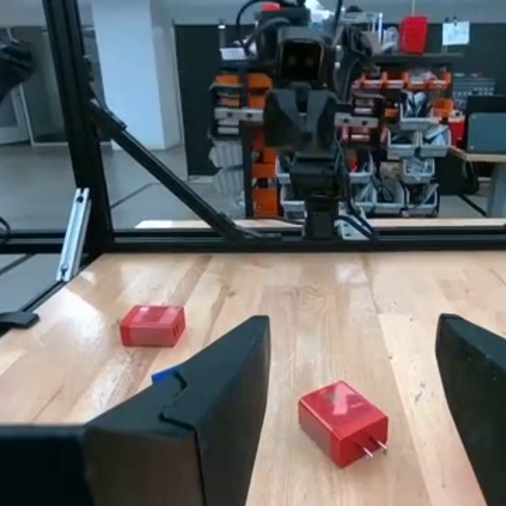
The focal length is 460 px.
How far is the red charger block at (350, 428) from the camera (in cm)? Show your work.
Real size ≈ 6.1 cm
Edge pixels: (314, 391), (371, 450)
Size in the image = sqrt((371 - 314)^2 + (450 - 391)^2) = 82 px
Distance from the camera = focal length * real size / size in the image = 460 * 6.1 / 82 = 34.2 cm
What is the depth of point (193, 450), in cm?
5.7
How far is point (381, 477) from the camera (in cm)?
31.9
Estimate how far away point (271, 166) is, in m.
2.690
